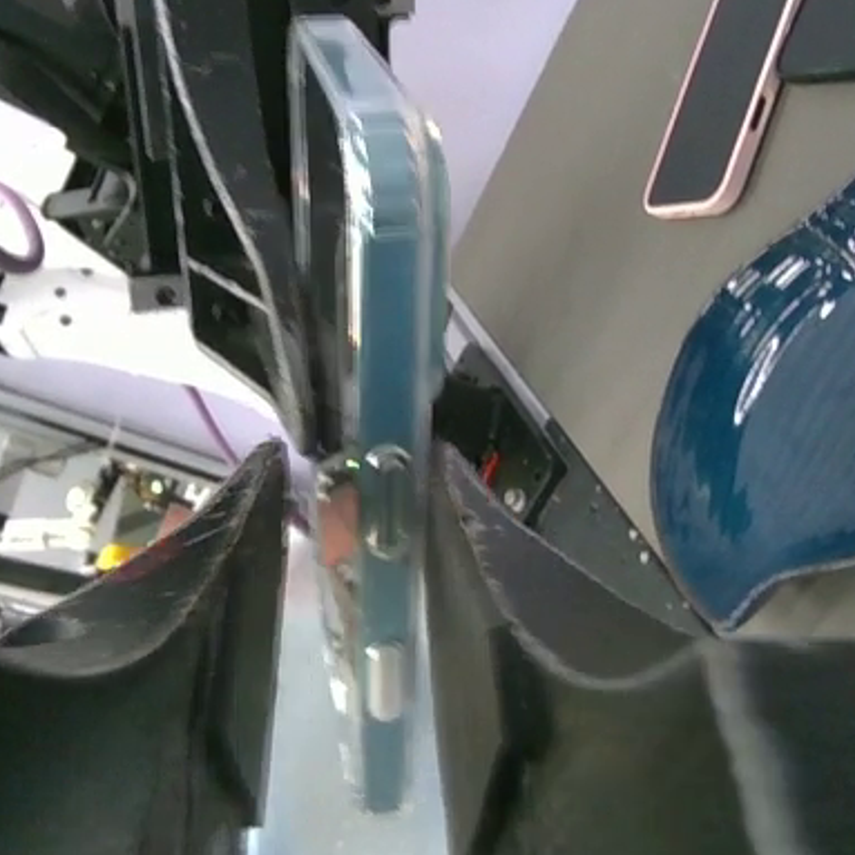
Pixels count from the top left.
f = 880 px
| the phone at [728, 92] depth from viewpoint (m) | 0.474 |
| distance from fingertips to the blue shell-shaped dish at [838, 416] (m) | 0.245 |
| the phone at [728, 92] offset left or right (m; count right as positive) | 0.195 |
